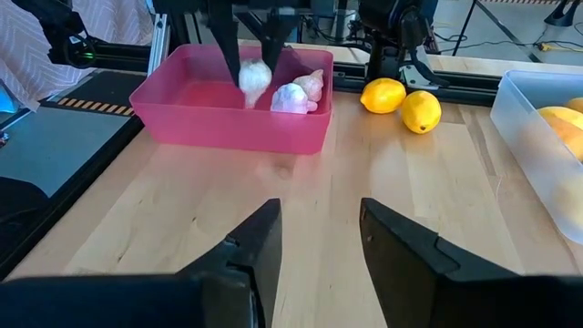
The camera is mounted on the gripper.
- In the camera view, does sliding the yellow lemon at column 383, row 92 toward the whitish garlic bulb at column 253, row 73 mean moving it right or left?
- Left.
- If this photo were rotated 180 degrees, which side of the yellow lemon at column 383, row 92 would the whitish garlic bulb at column 253, row 73 be on: left or right?
- Right.
